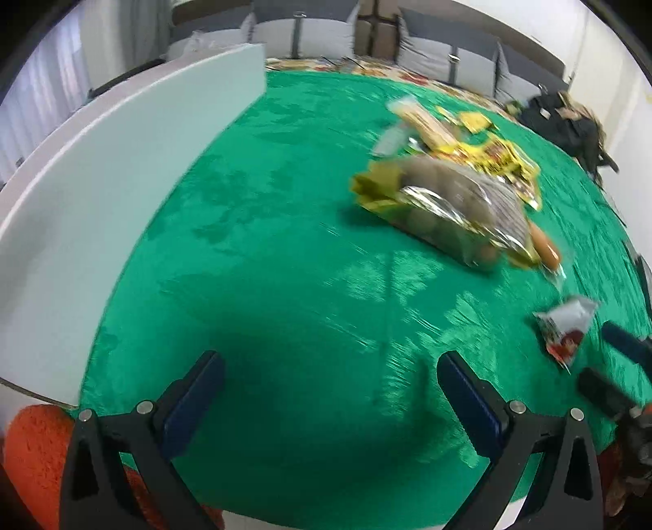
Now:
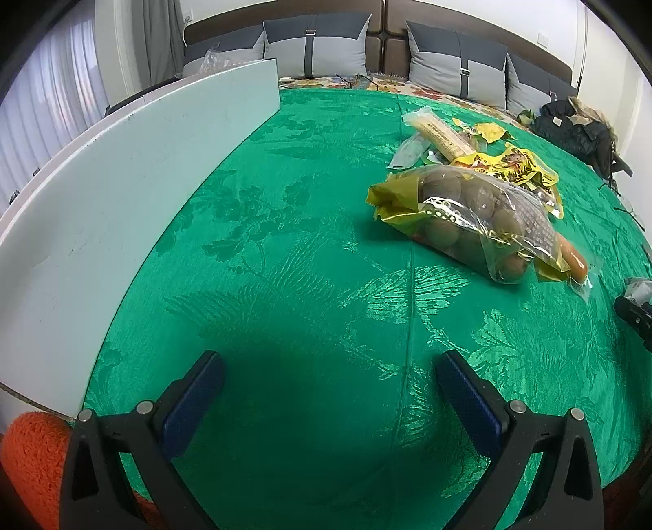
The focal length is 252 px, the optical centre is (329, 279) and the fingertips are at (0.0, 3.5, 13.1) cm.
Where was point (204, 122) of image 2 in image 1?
[192, 108]
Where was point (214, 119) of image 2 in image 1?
[202, 104]
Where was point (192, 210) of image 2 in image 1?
[181, 195]
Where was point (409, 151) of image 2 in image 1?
[391, 138]
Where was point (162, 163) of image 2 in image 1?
[152, 149]
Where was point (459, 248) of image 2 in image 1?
[436, 234]
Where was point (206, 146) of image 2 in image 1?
[194, 131]
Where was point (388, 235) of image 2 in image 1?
[369, 220]
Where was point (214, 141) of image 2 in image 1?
[201, 126]
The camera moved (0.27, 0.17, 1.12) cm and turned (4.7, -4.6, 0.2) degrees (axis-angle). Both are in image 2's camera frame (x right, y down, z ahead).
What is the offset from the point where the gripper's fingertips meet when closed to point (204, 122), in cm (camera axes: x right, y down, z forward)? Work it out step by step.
Same point in image 1: (192, 108)
Lens distortion: too large to triangulate
Depth ≈ 19.2 cm
Right of the camera ≈ -12.5 cm
Down from the camera ≈ -15.6 cm
Offset = (right, down, depth) - fingertips = (-12.5, -15.6, 19.2) - (0.0, 3.5, 13.1) = (-12.5, -19.1, 6.1) cm
Between the fingers? no
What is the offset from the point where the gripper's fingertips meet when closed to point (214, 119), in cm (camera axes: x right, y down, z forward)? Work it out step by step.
Same point in image 1: (202, 104)
Lens distortion: too large to triangulate
Depth ≈ 20.7 cm
Right of the camera ≈ -12.1 cm
Down from the camera ≈ -17.0 cm
Offset = (right, down, depth) - fingertips = (-12.1, -17.0, 20.7) - (0.0, 3.5, 13.1) = (-12.1, -20.5, 7.6) cm
Between the fingers? no
